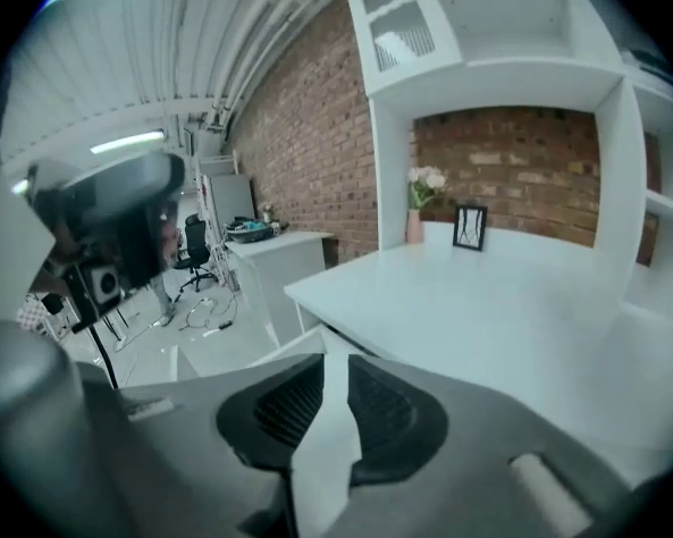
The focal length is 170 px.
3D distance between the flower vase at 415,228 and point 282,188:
1508 millimeters
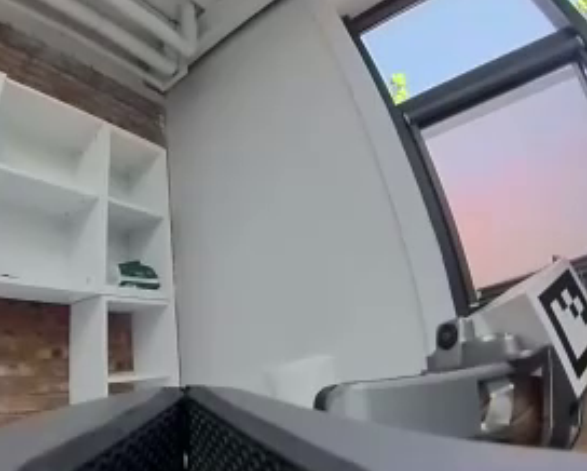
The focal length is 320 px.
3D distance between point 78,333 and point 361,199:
1134 millimeters
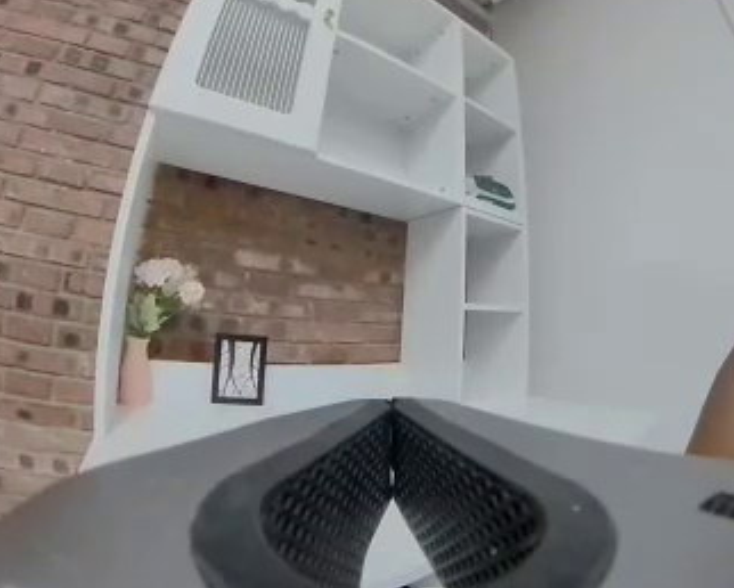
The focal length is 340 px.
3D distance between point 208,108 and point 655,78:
1458 millimeters
